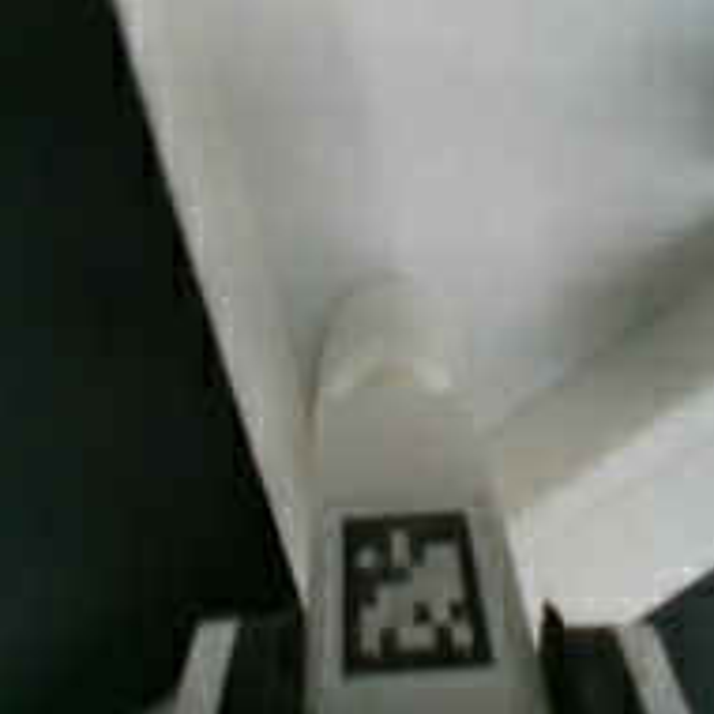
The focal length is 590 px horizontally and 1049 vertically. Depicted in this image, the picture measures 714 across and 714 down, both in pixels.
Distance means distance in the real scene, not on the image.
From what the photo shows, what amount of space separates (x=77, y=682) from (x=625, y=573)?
15.0cm

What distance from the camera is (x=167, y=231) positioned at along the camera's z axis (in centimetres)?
14.9

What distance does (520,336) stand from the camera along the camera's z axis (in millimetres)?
154

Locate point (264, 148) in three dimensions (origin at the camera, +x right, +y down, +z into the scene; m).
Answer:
(-0.022, -0.028, 0.144)

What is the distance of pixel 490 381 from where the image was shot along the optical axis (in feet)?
0.513

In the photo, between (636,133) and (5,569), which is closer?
(636,133)

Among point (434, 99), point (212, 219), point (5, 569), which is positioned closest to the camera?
point (212, 219)

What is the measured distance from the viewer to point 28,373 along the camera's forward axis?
0.513 feet

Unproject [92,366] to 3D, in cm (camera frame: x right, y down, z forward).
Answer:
(-6.7, 0.1, 15.6)

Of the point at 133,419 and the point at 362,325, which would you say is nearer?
the point at 362,325

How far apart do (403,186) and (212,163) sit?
0.047 m

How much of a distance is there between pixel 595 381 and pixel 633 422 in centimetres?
1.6

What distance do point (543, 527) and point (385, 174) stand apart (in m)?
0.060

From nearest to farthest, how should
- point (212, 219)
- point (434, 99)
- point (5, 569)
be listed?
point (212, 219) → point (434, 99) → point (5, 569)

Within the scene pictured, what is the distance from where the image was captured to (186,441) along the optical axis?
16.0cm

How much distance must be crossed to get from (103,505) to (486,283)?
0.353 feet

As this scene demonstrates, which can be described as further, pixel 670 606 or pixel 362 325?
pixel 670 606

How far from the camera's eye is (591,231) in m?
0.148

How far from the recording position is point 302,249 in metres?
0.149

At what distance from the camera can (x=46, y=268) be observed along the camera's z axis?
0.494ft

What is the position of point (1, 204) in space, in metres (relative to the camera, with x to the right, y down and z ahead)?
(-0.085, -0.021, 0.147)

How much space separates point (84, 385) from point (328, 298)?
6.4cm

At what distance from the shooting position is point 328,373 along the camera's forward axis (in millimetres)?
137
